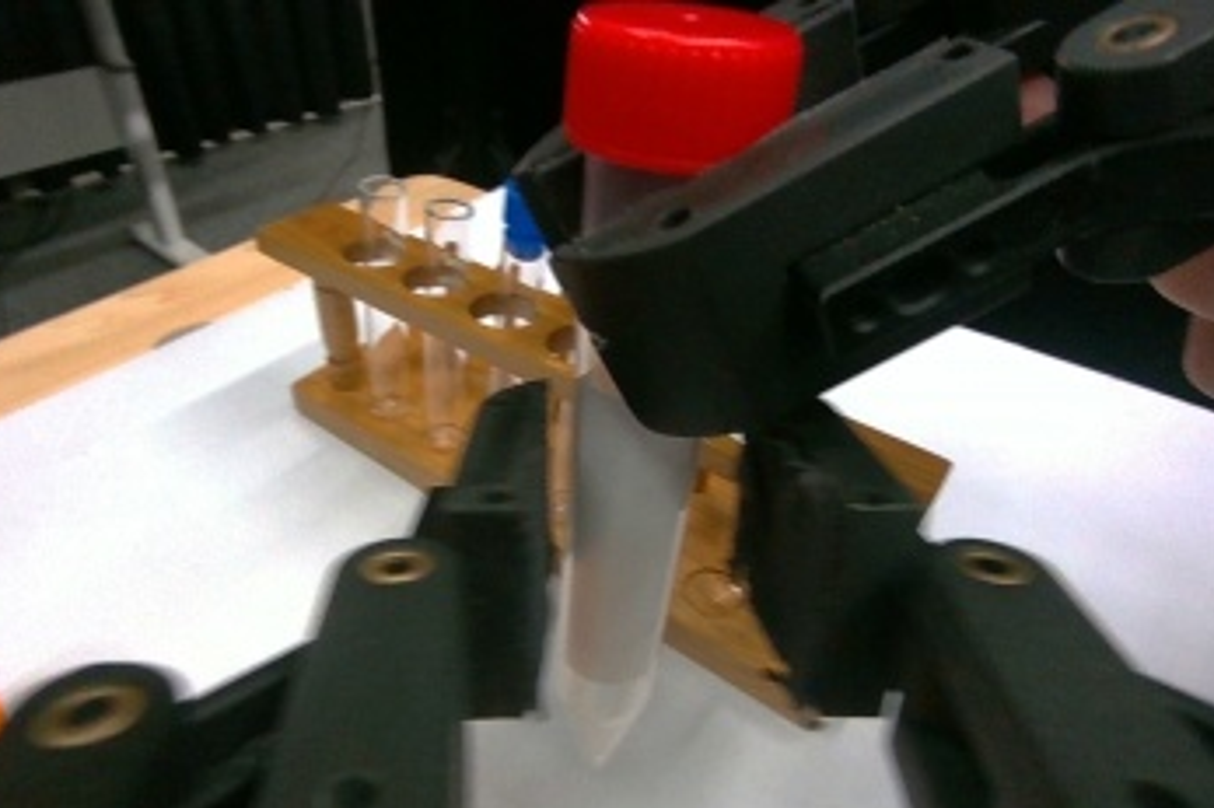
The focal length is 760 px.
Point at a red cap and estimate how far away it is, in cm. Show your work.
Position in the image: (683, 71)
Edges: (569, 76), (792, 101)
Span in pixels = sqrt((792 - 569)**2 + (101 - 76)**2) = 224 px
True span ~ 1.8 cm
Distance = focal length * true span / span in pixels = 760 * 1.8 / 224 = 6.1 cm
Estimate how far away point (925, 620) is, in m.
0.076
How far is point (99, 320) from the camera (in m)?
0.412
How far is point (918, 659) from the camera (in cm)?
7.9
